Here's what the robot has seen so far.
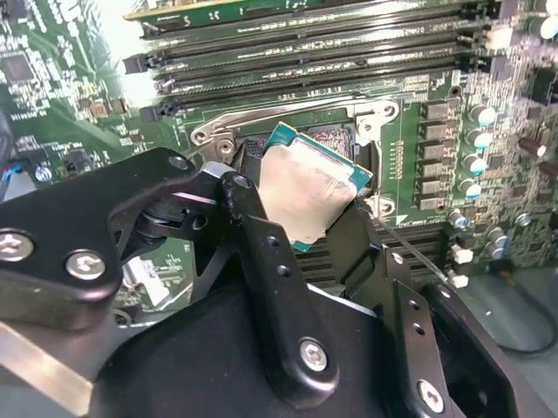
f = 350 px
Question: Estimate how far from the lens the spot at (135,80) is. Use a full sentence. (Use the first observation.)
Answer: The spot at (135,80) appears at a camera distance of 159 millimetres.

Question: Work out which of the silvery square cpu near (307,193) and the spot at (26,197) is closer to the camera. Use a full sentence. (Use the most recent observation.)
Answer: In the depth comparison of the silvery square cpu near (307,193) and the spot at (26,197), the closer one is the spot at (26,197).

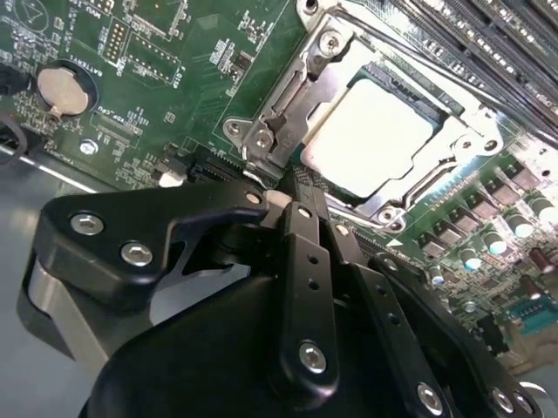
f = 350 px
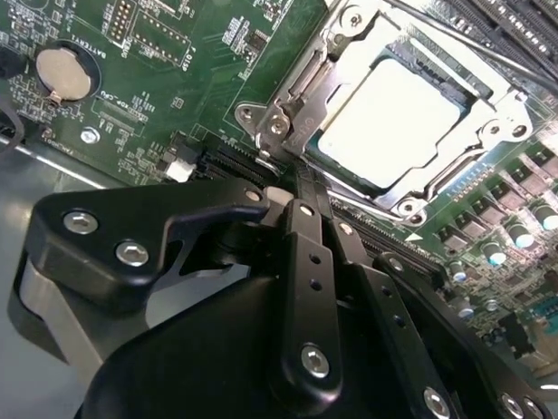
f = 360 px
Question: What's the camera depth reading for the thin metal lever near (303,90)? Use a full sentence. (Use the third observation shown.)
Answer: The thin metal lever near (303,90) appears at a camera distance of 131 millimetres.

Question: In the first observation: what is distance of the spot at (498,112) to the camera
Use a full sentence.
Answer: Seen from the camera, the spot at (498,112) lies at a depth of 171 millimetres.

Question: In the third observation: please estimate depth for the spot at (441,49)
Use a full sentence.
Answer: Looking through the camera, the spot at (441,49) is about 124 millimetres away.

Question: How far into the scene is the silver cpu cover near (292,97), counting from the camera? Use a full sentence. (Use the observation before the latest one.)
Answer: Seen from the camera, the silver cpu cover near (292,97) lies at a depth of 133 millimetres.

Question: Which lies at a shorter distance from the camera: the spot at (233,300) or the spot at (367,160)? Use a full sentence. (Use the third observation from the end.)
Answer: Comparing the spot at (233,300) and the spot at (367,160), the smaller distance from the camera belongs to the spot at (233,300).

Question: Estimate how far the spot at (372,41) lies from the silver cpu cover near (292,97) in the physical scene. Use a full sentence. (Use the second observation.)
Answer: In the real scene, the silver cpu cover near (292,97) and the spot at (372,41) are separated by 34 millimetres, point to point.

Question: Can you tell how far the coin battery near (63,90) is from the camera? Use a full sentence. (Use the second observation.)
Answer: The camera sees the coin battery near (63,90) at a depth of 138 millimetres.

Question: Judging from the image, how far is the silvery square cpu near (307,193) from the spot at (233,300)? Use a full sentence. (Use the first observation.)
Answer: The segment joining the silvery square cpu near (307,193) and the spot at (233,300) has a length of 77 millimetres.

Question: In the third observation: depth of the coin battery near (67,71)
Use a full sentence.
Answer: The estimated depth of the coin battery near (67,71) from the camera is 132 millimetres.

